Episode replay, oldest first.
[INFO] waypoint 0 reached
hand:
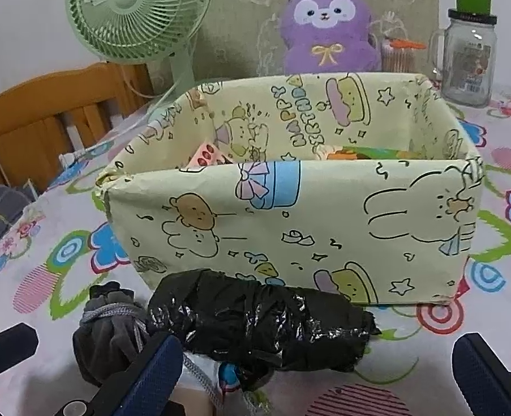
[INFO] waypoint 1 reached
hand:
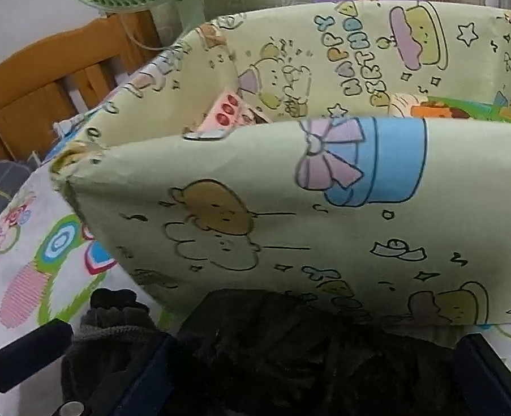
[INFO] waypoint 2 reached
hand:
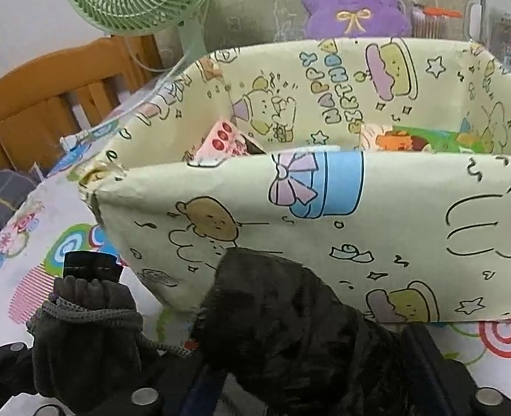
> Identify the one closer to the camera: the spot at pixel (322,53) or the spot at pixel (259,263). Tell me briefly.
It's the spot at pixel (259,263).
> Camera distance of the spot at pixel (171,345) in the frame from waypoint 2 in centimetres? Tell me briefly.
That's 16.8 cm.
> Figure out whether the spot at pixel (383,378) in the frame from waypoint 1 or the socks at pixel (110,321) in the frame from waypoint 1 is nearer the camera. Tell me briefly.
That would be the spot at pixel (383,378) in the frame from waypoint 1.
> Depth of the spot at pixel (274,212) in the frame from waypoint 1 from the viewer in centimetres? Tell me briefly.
8.8 cm or so.
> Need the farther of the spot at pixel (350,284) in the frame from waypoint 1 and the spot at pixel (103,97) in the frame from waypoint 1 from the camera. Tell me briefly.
The spot at pixel (103,97) in the frame from waypoint 1 is further.
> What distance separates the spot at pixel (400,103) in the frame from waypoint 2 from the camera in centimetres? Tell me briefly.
The camera is 21.8 cm from the spot at pixel (400,103) in the frame from waypoint 2.
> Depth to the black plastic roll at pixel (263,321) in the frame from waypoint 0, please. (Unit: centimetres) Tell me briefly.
16.0 cm, roughly.
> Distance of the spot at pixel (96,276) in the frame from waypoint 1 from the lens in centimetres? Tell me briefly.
Estimated at 20.7 cm.
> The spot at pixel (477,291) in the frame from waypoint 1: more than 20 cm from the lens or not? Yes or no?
no
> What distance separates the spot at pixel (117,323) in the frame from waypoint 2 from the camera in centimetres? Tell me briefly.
It's 12.3 cm away.
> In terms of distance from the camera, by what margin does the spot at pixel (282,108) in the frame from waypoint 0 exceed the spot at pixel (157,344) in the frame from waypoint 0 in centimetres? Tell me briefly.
Looks like 17.6 cm.
